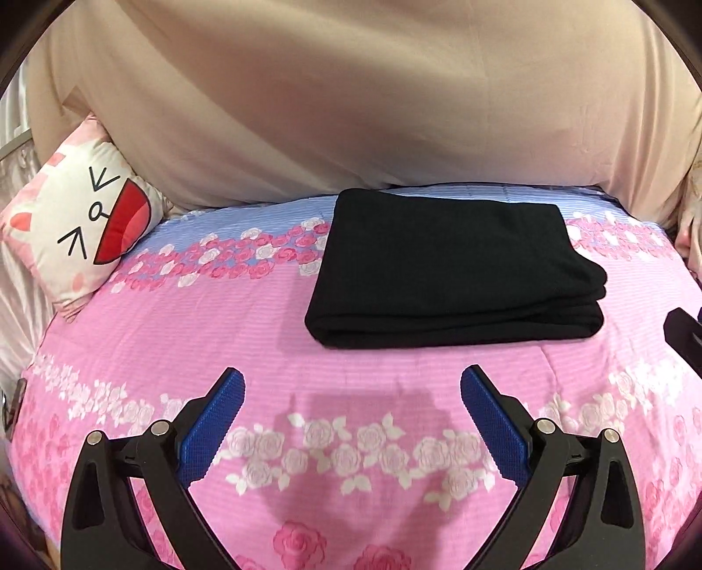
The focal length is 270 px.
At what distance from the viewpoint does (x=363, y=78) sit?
248 millimetres

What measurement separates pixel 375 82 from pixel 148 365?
421 mm

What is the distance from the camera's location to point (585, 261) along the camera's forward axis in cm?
21.0

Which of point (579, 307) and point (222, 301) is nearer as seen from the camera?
point (579, 307)

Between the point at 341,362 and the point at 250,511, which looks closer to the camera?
the point at 250,511

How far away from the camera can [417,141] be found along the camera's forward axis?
1.064ft

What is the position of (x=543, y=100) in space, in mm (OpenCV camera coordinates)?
(251, -257, 222)

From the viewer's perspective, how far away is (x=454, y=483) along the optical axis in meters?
0.143

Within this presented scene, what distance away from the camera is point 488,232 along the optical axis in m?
0.261

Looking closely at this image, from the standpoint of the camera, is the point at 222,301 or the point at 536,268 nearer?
the point at 536,268

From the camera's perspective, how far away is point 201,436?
0.070m

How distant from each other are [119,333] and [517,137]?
0.625 meters

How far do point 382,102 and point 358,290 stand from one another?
0.798 ft

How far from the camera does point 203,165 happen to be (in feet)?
1.306

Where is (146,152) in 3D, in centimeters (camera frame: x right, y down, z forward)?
(-40.8, -28.3, 37.0)

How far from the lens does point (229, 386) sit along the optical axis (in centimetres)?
9.7

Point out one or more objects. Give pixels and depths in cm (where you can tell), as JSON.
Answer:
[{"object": "beige cloth", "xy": [351, 109], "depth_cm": 29.3}, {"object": "black pants", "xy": [448, 267], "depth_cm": 23.1}, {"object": "white cartoon-face pillow", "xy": [79, 223]}, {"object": "pink floral bed cover", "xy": [246, 325], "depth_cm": 27.2}]

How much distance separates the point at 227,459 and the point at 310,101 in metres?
0.401
